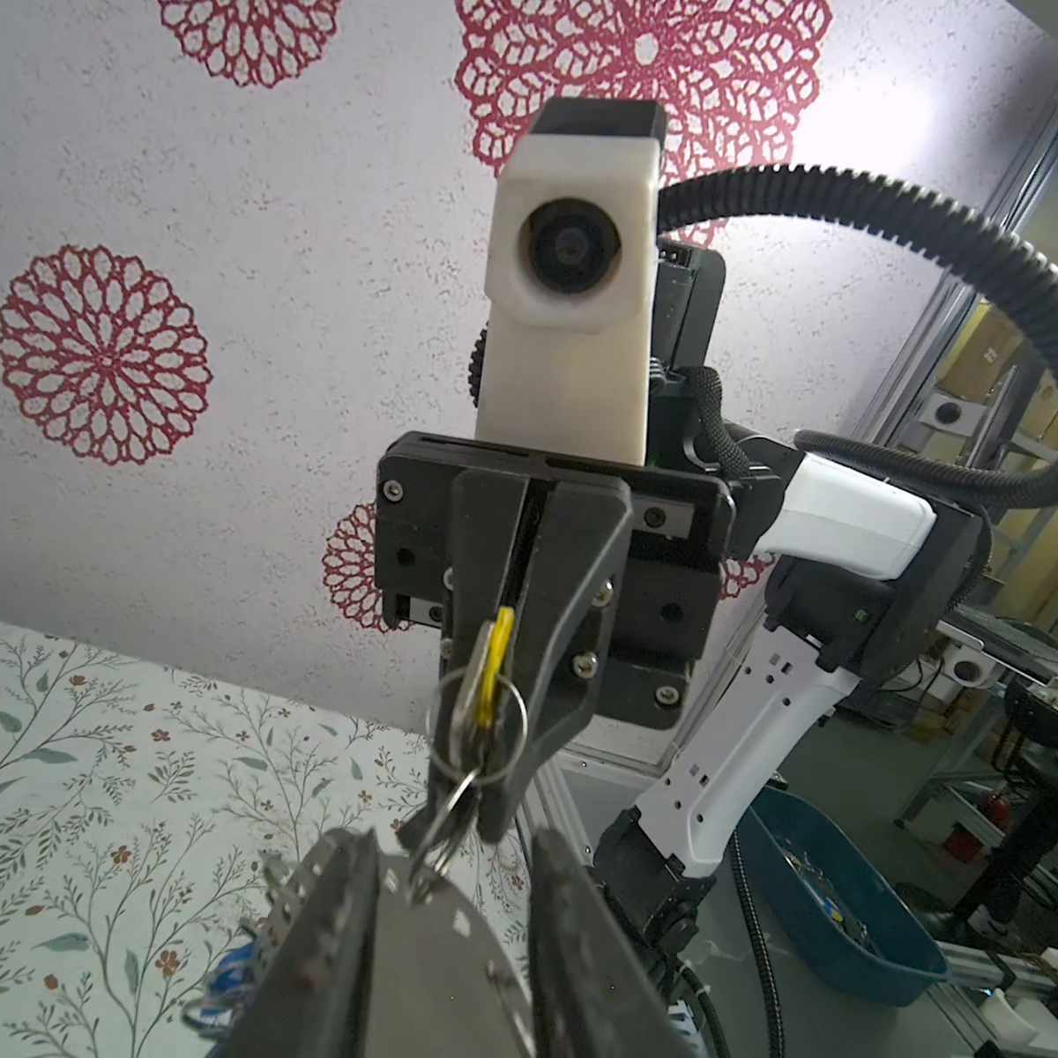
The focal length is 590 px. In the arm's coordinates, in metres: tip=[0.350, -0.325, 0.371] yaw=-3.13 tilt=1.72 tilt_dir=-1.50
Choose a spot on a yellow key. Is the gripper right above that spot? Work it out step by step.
Yellow key: pixel (497, 642)
Going straight down, the gripper lands: below the image
Offset right in the image ≈ 0.002 m
Offset up in the image ≈ 0.029 m
Image right, in the arm's axes = (cos(yaw), sin(yaw)) = (cos(-3.13), sin(-3.13)) = (-1.000, -0.012)
Image up, in the arm's axes = (-sin(yaw), cos(yaw)) = (0.012, -1.000)
Move = offset right × image right + offset up × image up = 0.002 × (-1.000, -0.012) + 0.029 × (0.012, -1.000) = (-0.002, -0.029) m
Target = tip + move = (0.350, -0.325) + (-0.002, -0.029) = (0.348, -0.354) m
Length of the move = √((-0.002)² + (-0.029)²) = 0.029 m
Lined up (within 0.02 m)? 0.029 ≥ 0.02, so no
